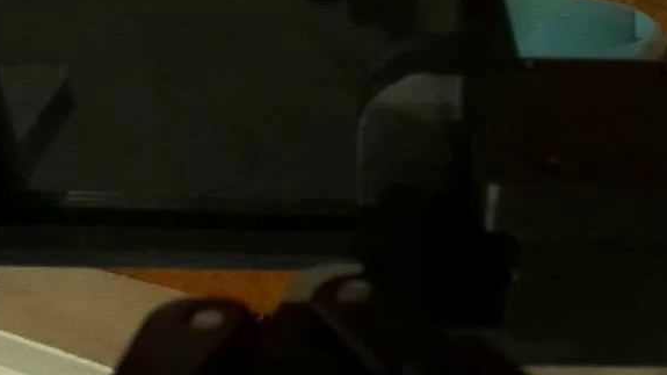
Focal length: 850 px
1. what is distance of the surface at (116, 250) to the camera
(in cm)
21cm
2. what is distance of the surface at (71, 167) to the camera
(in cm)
20cm
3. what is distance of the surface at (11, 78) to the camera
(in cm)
19cm
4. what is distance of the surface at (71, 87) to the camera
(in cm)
19cm
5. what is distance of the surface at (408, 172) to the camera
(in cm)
18cm
